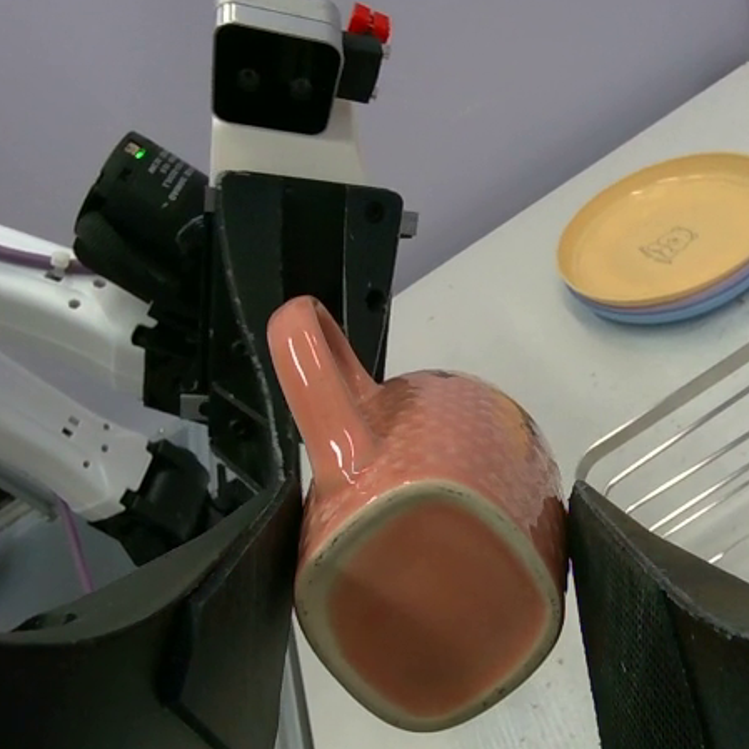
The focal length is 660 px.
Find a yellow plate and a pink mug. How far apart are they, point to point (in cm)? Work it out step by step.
Yellow plate: at (676, 227), depth ≈ 59.4 cm
Pink mug: at (431, 576), depth ≈ 11.4 cm
Difference in the image plane ≈ 28.5 cm
Depth difference = 59.4 − 11.4 = 48.0 cm
Distance = √(difference in the image plane² + depth difference²) = √(28.5² + 48.0²) = 55.8 cm
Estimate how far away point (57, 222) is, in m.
0.655
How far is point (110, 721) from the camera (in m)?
0.061
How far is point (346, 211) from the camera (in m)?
0.227
